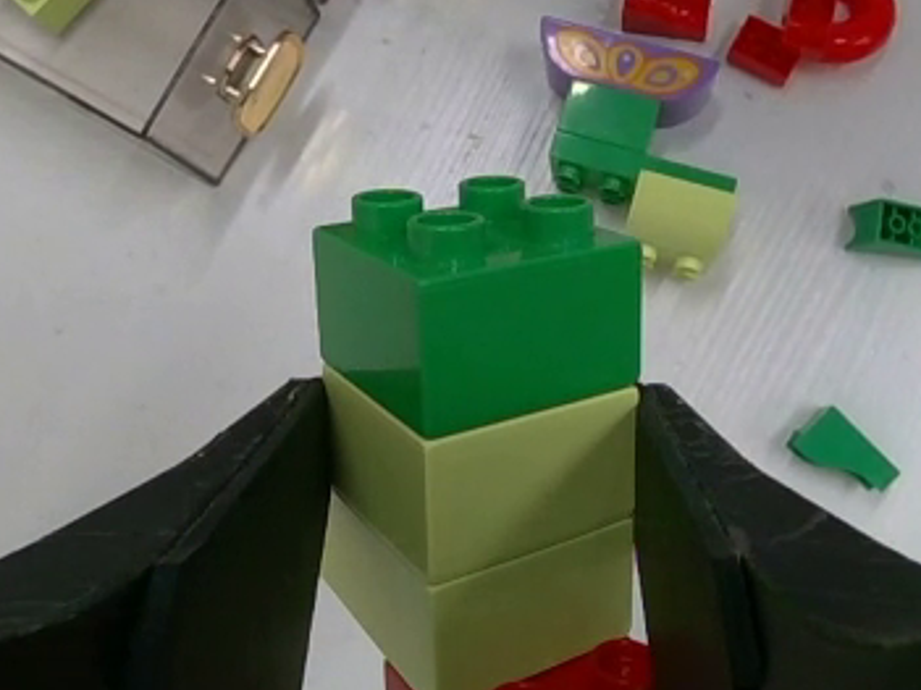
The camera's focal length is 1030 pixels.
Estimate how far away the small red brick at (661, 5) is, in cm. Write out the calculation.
Real size ≈ 3.2 cm
Endpoints: (623, 1), (708, 12)
Apparent size = √((708 − 623)² + (12 − 1)²) = 86 px
Depth = focal length × real size / apparent size = 1030 × 3.2 / 86 = 38.3 cm
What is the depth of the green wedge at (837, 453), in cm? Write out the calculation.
Real size ≈ 3.3 cm
Endpoints: (806, 422), (877, 492)
Apparent size = √((877 − 806)² + (492 − 422)²) = 100 px
Depth = focal length × real size / apparent size = 1030 × 3.3 / 100 = 34.0 cm
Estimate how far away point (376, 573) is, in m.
0.137
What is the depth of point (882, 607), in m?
0.069
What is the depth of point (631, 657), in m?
0.138
